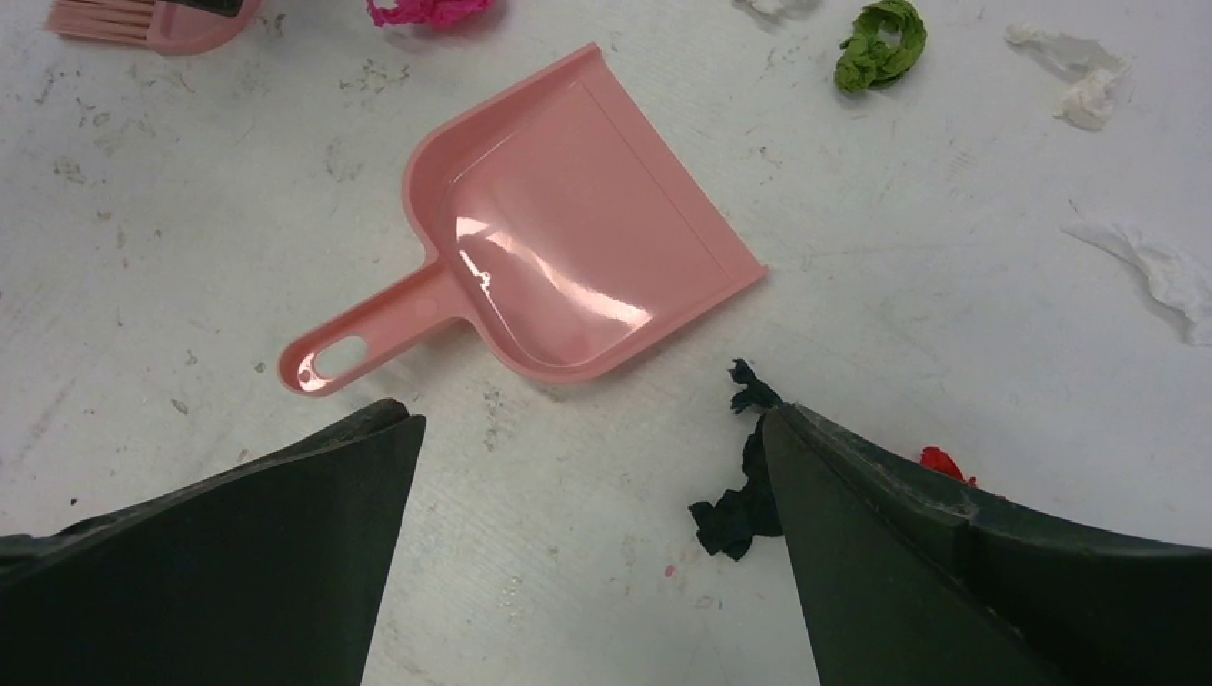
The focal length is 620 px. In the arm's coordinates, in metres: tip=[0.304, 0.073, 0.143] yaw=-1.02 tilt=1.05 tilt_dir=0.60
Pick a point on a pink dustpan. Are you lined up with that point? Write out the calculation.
Pink dustpan: at (586, 253)
Where the gripper would land if it went straight down: (619, 433)
Error right in the picture: about -0.015 m
Error up in the picture: about 0.085 m
Picture right, in the arm's axes = (cos(yaw), sin(yaw)) = (cos(-1.02), sin(-1.02)) = (0.523, -0.852)
Picture up, in the arm's axes = (-sin(yaw), cos(yaw)) = (0.852, 0.523)
Move = error right * picture right + error up * picture up = -0.015 * (0.523, -0.852) + 0.085 * (0.852, 0.523) = (0.065, 0.057) m
Goal = tip + move = (0.304, 0.073) + (0.065, 0.057) = (0.369, 0.130) m
Length of the move = sqrt(0.065^2 + 0.057^2) = 0.086 m
Lined up (within 0.02 m)? 0.086 >= 0.02, so no
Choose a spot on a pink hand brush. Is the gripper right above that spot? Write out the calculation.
Pink hand brush: at (179, 29)
Where the gripper would land if it went straight down: (619, 433)
Error right in the picture: about -0.236 m
Error up in the picture: about 0.216 m
Picture right, in the arm's axes = (cos(yaw), sin(yaw)) = (cos(-1.02), sin(-1.02)) = (0.523, -0.852)
Picture up, in the arm's axes = (-sin(yaw), cos(yaw)) = (0.852, 0.523)
Move = error right * picture right + error up * picture up = -0.236 * (0.523, -0.852) + 0.216 * (0.852, 0.523) = (0.061, 0.314) m
Goal = tip + move = (0.304, 0.073) + (0.061, 0.314) = (0.365, 0.387) m
Length of the move = sqrt(0.061^2 + 0.314^2) = 0.320 m
Lined up (within 0.02 m)? 0.320 >= 0.02, so no
